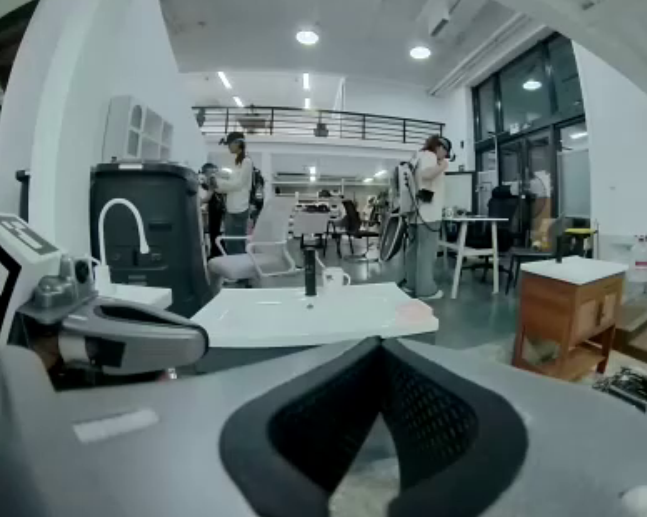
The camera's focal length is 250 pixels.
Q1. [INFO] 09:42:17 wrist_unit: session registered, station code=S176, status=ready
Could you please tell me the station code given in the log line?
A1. The station code is S176.

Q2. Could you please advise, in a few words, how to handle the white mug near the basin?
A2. Grip it gently, keeping it upright.

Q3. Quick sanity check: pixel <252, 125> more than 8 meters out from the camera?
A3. no

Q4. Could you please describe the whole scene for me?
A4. This is a bright indoor workspace with white walls, an upper level with a railing, and large dark-framed windows. A white basin sits in front of the gripper, with chairs, tables and a wooden cabinet around the room. A few people are standing in the background, some wearing gear on their heads.

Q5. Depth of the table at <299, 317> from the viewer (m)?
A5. The table at <299, 317> appears at a camera distance of 0.79 meters.

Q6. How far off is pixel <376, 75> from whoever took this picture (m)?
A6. The distance between the lens and pixel <376, 75> is 5.75 meters.

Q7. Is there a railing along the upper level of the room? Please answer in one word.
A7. Yes

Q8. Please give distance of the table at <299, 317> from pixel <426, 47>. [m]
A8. The distance separating the table at <299, 317> and pixel <426, 47> is roughly 6.65 meters.

